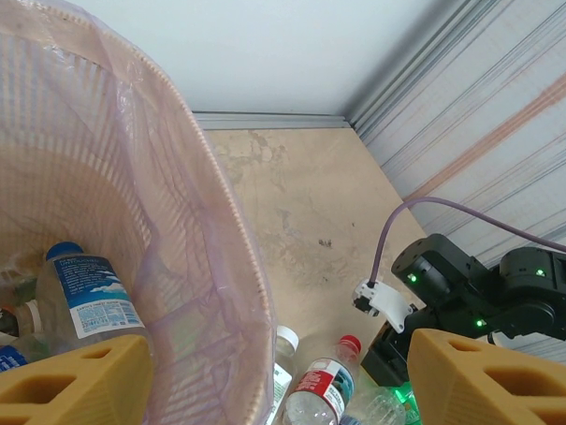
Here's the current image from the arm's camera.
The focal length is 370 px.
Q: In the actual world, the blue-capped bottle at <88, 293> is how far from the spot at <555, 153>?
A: The distance is about 83.1 cm.
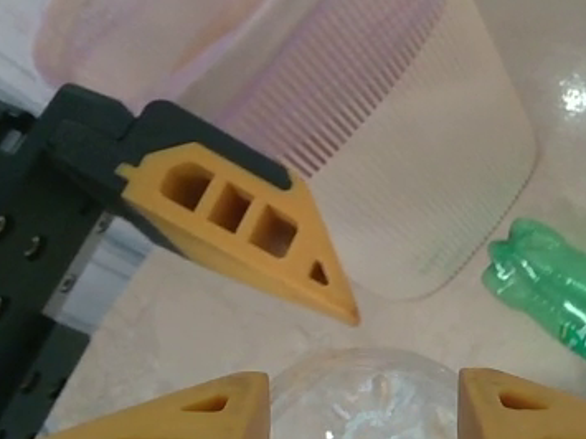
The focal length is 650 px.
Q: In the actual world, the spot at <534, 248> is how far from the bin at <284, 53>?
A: The distance is about 23.3 cm.
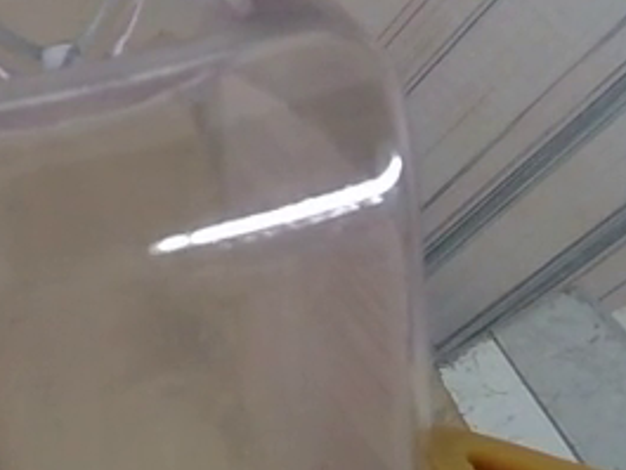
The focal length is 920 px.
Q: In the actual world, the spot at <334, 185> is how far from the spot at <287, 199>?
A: The distance is about 0.4 cm.
